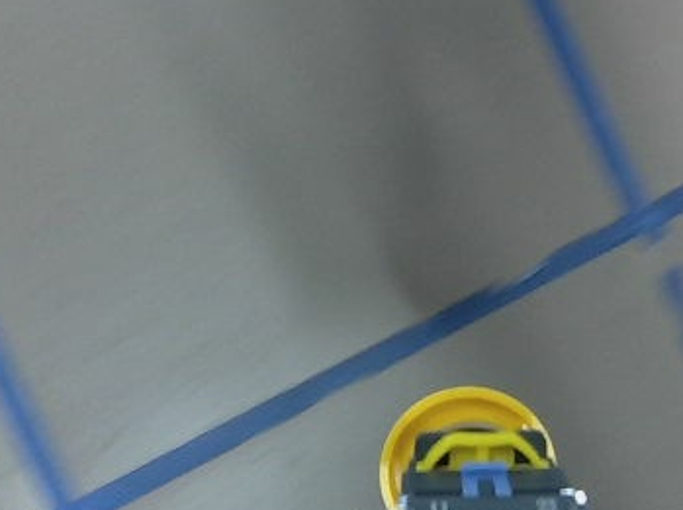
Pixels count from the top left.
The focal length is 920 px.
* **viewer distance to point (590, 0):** 35.1 centimeters
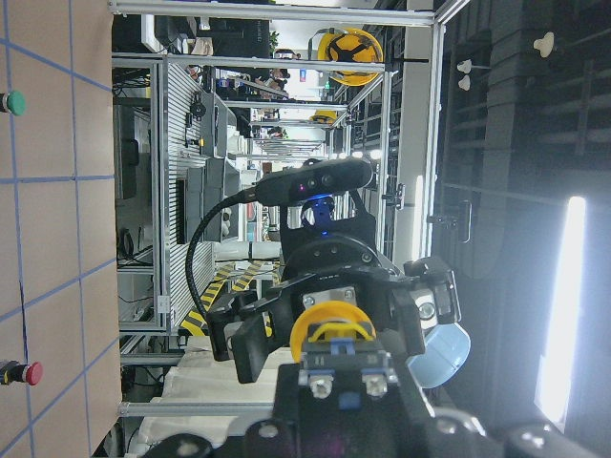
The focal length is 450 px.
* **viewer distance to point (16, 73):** 80.7 centimeters
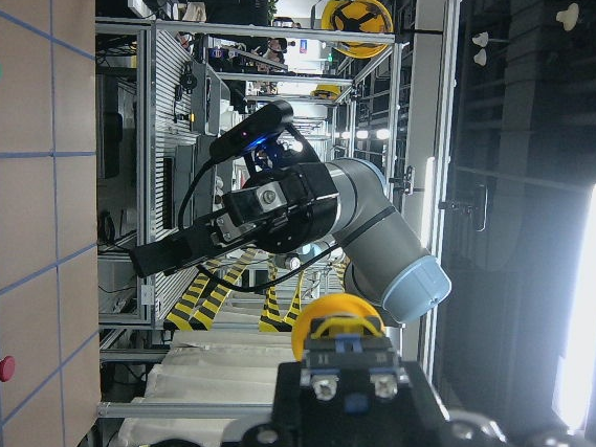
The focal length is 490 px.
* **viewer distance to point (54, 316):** 106.3 centimeters
